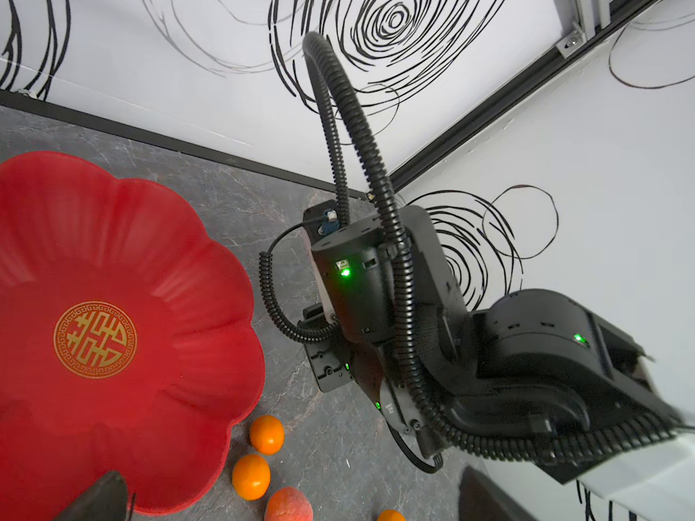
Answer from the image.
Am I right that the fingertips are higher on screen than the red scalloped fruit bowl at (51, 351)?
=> No.
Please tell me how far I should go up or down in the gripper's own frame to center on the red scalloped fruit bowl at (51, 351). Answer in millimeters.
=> Move the gripper 70 mm down.
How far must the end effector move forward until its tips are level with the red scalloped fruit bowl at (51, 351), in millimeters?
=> 151 mm more.
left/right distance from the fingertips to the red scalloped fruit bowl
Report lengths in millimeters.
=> About 173 mm left, I think.
